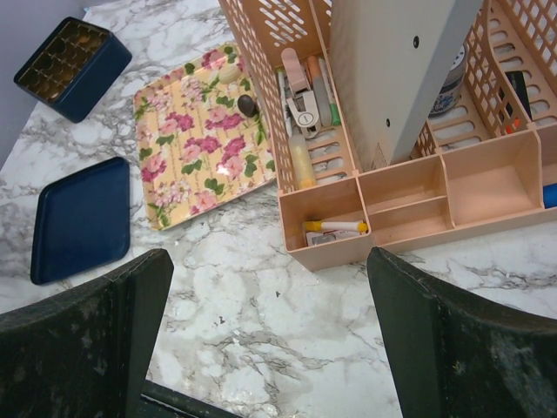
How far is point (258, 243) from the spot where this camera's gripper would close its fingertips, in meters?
0.297

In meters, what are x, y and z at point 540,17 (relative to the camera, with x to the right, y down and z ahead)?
(0.301, -0.225, 0.393)

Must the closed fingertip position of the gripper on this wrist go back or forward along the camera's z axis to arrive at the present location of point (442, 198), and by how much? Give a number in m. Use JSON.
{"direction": "forward", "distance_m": 0.181}

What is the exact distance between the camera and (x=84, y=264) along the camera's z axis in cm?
52.2

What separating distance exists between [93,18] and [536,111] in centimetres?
91.2

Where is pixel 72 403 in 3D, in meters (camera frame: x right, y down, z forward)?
(-0.050, 0.046, 0.080)

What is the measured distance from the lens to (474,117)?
410 millimetres

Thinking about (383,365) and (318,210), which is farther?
(318,210)

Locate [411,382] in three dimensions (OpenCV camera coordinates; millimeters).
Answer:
(38, 50, 99)

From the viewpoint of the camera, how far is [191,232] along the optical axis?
0.483 meters

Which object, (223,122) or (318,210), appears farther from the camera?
(223,122)

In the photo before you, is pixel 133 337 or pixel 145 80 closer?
pixel 133 337

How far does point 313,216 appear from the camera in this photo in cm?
40.9

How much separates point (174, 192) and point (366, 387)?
36.8 cm

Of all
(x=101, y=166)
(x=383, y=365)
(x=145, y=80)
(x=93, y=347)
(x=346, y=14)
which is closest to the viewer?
(x=93, y=347)

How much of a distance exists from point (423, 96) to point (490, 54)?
0.162m

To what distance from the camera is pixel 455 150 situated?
0.316 metres

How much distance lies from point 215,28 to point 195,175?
0.316 metres

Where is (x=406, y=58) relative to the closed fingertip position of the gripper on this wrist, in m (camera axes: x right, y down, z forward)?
(0.102, -0.136, 0.110)

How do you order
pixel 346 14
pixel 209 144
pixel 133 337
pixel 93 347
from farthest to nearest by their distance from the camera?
pixel 209 144, pixel 346 14, pixel 133 337, pixel 93 347

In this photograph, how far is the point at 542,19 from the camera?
394 mm

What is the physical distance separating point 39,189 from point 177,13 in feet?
1.446

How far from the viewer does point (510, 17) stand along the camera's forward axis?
1.444 feet

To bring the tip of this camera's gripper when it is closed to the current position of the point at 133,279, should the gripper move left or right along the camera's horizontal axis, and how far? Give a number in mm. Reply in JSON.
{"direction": "left", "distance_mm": 43}

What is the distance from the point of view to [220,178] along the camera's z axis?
49.7 centimetres

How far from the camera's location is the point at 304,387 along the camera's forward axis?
0.365 meters

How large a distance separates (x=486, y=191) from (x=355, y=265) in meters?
0.160
